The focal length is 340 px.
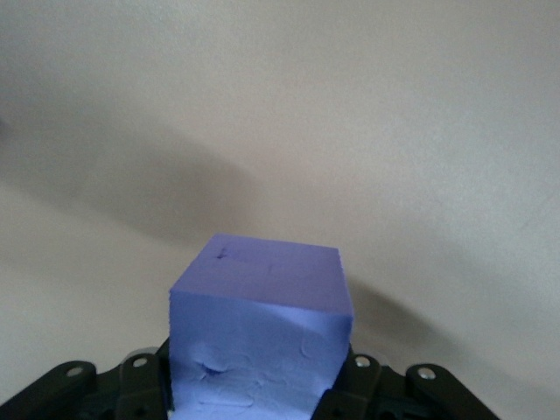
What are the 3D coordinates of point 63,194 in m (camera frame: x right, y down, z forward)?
(-0.163, -0.014, 0.250)

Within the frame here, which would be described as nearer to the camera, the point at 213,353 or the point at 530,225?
the point at 213,353

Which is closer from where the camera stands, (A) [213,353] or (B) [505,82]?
(A) [213,353]

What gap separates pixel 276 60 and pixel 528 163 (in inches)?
7.74

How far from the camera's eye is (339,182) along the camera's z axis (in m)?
0.251

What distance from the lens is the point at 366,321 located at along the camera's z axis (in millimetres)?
289

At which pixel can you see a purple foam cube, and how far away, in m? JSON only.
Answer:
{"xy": [258, 336], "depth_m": 0.107}

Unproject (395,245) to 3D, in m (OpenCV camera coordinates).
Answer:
(0.089, 0.025, 0.267)

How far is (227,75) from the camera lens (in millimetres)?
226

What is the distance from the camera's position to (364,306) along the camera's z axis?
0.934 ft

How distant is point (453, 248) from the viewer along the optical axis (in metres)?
0.268

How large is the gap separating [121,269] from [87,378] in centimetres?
18.1

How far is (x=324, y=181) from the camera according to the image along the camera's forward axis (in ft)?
0.821

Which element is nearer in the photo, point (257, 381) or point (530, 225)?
point (257, 381)

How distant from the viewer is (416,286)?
0.279 m

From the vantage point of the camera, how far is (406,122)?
237 millimetres

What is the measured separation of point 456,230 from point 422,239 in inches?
1.06

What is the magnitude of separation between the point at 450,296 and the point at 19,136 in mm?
351
